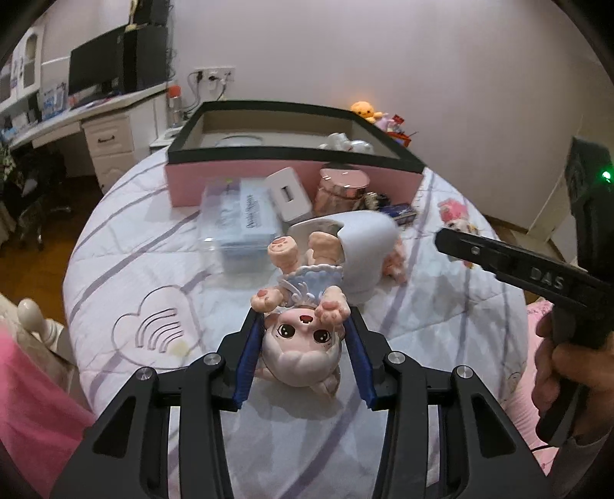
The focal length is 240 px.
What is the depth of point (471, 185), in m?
1.603
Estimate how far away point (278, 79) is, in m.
1.080
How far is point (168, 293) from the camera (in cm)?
14.2
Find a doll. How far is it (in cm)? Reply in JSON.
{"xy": [301, 342], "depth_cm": 9.9}
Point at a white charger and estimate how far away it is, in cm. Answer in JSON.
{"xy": [292, 205], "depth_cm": 17.7}
